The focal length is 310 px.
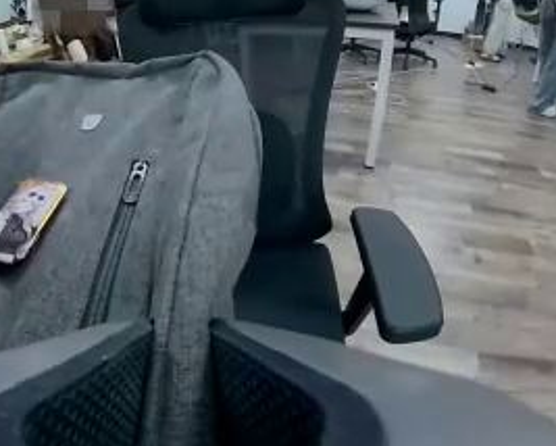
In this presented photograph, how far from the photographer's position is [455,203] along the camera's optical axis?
63.98 inches

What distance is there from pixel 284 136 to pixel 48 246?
592 mm

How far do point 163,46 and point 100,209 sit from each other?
0.610 meters

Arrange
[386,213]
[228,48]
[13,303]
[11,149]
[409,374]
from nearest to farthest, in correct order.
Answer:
[409,374] → [13,303] → [11,149] → [386,213] → [228,48]

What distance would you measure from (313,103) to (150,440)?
663 mm

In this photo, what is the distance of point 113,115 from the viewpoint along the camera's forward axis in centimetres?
21.9

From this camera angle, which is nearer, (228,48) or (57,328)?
(57,328)

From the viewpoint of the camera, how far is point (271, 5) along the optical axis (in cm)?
56.3

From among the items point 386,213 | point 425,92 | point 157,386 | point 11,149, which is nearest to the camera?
point 157,386

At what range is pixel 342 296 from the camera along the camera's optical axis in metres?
1.201

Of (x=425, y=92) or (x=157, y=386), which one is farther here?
(x=425, y=92)

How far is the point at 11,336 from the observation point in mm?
116

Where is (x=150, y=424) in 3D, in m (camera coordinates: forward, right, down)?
(0.098, -0.040, 0.073)

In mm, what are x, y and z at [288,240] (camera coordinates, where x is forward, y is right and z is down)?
(766, 25, 42)

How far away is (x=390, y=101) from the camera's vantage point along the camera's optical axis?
262.4 centimetres

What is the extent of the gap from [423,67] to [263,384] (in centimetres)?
414.3

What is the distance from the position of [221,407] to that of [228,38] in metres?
0.681

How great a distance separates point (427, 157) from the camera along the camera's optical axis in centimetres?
194.9

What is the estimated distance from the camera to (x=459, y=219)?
1.530 m

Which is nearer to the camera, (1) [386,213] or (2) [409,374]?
(2) [409,374]

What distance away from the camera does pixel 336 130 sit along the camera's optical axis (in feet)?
7.236

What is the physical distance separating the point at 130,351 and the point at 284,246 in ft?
2.215

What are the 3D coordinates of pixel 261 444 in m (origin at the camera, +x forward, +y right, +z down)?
(0.089, -0.001, 0.067)
